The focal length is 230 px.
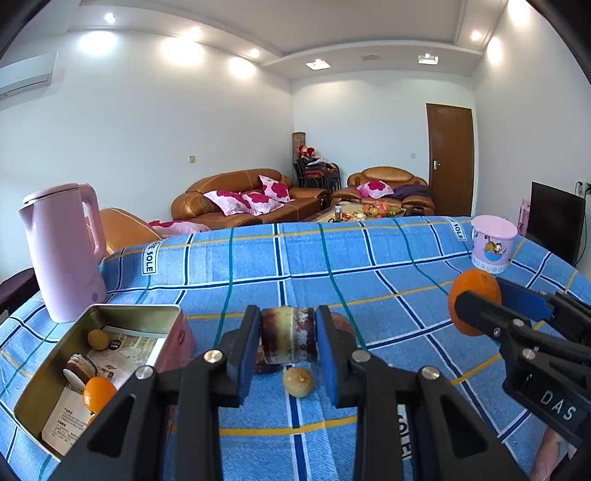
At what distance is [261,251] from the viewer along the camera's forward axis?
14.62 inches

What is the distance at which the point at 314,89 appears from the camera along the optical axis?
3.875 m

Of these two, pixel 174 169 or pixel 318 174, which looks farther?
pixel 318 174

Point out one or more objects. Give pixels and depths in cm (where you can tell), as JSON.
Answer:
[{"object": "open rectangular metal tin", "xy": [48, 377]}, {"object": "small orange citrus fruit", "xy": [99, 393]}, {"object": "small tan fruit", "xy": [299, 381], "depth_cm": 15.6}, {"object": "little yellow fruit", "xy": [98, 338], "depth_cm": 18.0}]

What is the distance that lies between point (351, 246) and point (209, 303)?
24.4 centimetres

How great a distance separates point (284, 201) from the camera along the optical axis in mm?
2967

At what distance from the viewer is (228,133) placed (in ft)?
9.374

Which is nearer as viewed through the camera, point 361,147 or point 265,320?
point 265,320

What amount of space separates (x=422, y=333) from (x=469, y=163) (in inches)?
170.39

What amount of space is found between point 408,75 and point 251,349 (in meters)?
4.723

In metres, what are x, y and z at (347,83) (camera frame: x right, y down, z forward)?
(1.006, -2.978, 3.580)

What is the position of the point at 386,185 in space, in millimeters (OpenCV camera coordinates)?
(1340, -829, 3187)

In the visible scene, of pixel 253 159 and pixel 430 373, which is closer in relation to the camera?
pixel 430 373

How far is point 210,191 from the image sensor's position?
89.11 inches

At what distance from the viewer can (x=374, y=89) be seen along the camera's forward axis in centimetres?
341.5

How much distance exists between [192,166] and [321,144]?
8.474 feet

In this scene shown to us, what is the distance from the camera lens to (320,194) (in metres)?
3.393

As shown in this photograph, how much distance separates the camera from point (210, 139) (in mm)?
2615
